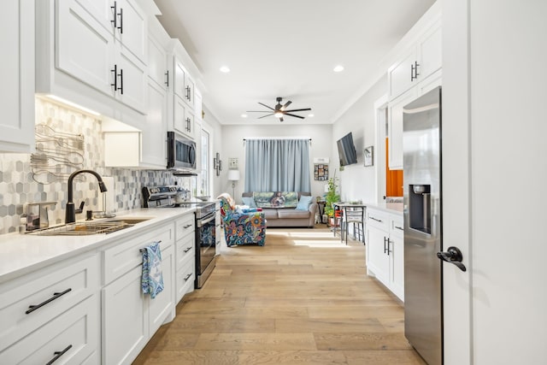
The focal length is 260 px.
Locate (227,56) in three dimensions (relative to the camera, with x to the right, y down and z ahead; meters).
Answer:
(-0.63, -1.73, 3.58)

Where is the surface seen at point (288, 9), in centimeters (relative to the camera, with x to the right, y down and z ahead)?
(15, -173, 260)

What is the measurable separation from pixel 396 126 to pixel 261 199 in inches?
191

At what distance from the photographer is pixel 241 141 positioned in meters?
7.56

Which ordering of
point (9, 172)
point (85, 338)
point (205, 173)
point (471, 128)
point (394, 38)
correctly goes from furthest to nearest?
1. point (205, 173)
2. point (394, 38)
3. point (9, 172)
4. point (85, 338)
5. point (471, 128)

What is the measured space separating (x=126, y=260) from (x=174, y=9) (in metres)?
2.45

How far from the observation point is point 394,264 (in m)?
2.53

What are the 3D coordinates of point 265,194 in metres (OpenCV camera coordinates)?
(-0.23, 0.34, 7.30)

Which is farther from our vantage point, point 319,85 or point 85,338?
point 319,85

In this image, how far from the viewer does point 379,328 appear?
2.07 metres

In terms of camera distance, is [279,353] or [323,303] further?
[323,303]

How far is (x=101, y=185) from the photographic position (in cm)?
167

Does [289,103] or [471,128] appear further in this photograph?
[289,103]

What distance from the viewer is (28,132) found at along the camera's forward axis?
112 centimetres

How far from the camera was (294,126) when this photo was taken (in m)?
7.62

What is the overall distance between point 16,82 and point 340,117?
637 cm

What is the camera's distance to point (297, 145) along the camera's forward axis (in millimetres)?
7547

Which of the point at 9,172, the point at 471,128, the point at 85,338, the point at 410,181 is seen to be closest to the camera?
the point at 471,128

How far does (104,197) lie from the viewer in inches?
81.9

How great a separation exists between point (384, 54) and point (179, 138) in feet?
9.68

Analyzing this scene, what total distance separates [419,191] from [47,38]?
2153 millimetres

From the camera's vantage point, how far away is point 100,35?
158 centimetres

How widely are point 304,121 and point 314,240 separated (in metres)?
3.65
